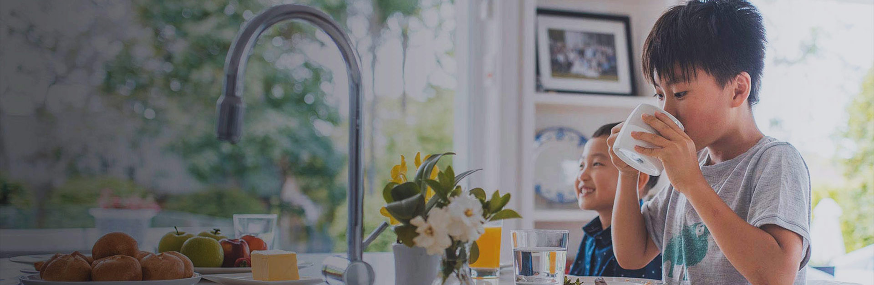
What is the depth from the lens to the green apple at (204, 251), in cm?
114.7
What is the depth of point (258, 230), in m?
1.32
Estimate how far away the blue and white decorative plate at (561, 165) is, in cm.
243.2
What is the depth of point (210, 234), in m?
1.25
